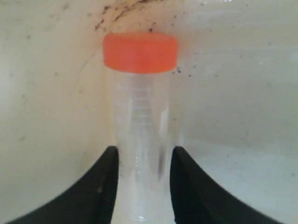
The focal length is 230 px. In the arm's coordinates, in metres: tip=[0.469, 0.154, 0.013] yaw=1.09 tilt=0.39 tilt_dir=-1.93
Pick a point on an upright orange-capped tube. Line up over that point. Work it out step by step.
Upright orange-capped tube: at (140, 94)
Going straight down, the gripper lands at: (146, 163)
Gap right in the picture ~ -0.002 m
Gap up in the picture ~ 0.041 m
Picture right, in the arm's axes = (cos(yaw), sin(yaw)) = (cos(1.09), sin(1.09)) = (0.462, 0.887)
Picture up, in the arm's axes = (-sin(yaw), cos(yaw)) = (-0.887, 0.462)
Move = gap right * picture right + gap up * picture up = -0.002 * (0.462, 0.887) + 0.041 * (-0.887, 0.462) = (-0.037, 0.017) m
New position = tip + move = (0.469, 0.154) + (-0.037, 0.017) = (0.432, 0.171) m
Length of the move = sqrt((-0.037)**2 + 0.017**2) = 0.041 m
Lined up before the move (within 0.02 m)? 0.041 >= 0.02, so no
